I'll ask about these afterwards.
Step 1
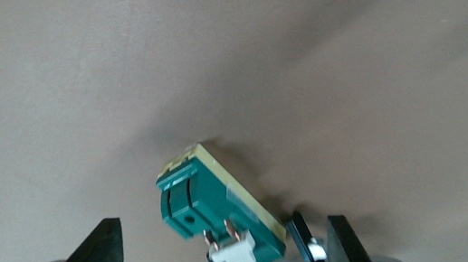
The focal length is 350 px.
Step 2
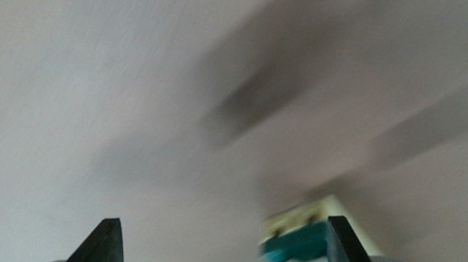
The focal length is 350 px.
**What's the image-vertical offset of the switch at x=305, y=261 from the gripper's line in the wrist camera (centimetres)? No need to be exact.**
down by 3

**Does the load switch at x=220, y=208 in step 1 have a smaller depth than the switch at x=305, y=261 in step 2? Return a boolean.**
false

